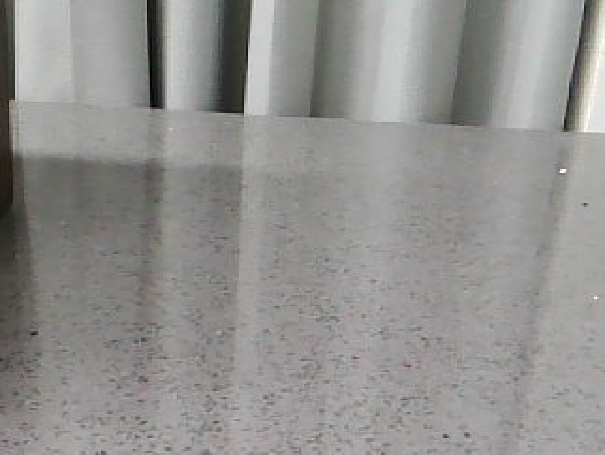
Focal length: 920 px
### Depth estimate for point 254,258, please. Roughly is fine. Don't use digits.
Eighteen inches

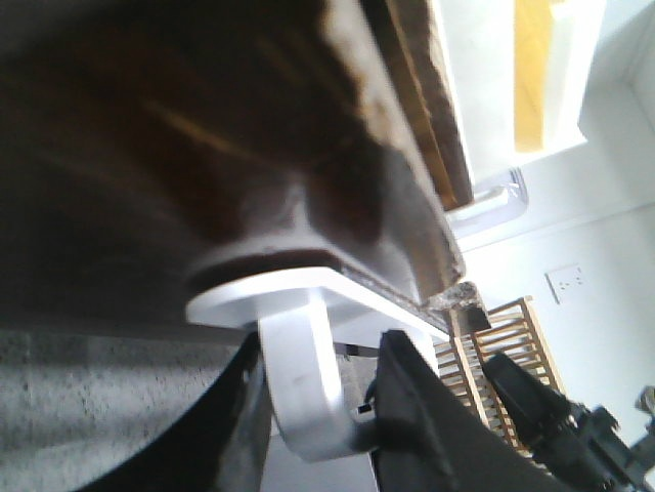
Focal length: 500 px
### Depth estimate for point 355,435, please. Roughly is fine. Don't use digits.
Four inches

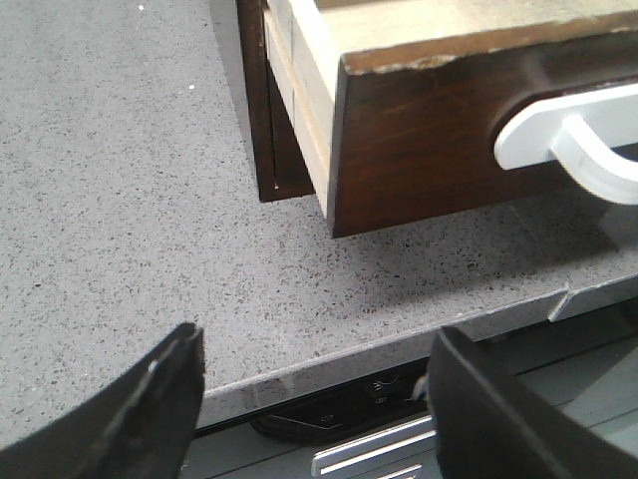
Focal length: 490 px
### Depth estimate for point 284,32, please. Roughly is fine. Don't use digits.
Eight inches

